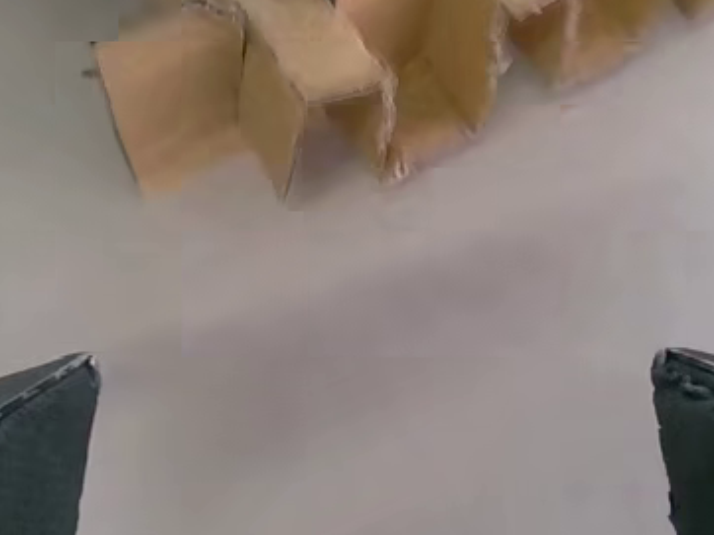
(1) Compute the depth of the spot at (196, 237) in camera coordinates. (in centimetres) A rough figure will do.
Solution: Approximately 15 centimetres.
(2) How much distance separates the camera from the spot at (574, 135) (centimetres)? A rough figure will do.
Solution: Roughly 17 centimetres from the viewpoint.
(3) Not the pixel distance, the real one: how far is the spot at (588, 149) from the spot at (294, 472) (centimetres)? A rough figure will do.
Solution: roughly 10 centimetres
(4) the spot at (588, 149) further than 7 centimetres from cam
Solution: yes
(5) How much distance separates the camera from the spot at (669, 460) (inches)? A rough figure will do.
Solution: The spot at (669, 460) sits about 4 inches away.
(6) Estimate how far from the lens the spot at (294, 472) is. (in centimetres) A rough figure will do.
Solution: It's roughly 12 centimetres from the lens.
